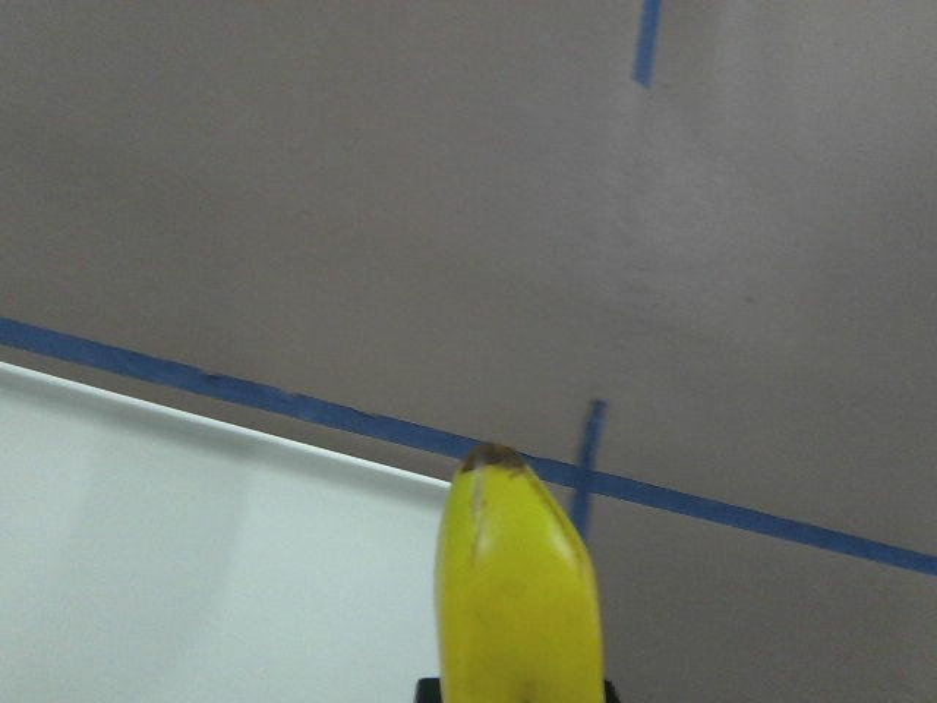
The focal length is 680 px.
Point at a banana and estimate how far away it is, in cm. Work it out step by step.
Pixel: (519, 626)
Endpoints: (436, 579), (592, 570)
Size in the image = √((592 - 436)² + (579 - 570)²) = 156 px
Real size ≈ 3.2 cm
Distance = focal length · real size / size in the image = 680 · 3.2 / 156 = 13.9 cm
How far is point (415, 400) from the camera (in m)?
0.299
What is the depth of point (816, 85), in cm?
40.1
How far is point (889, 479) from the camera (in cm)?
37.2
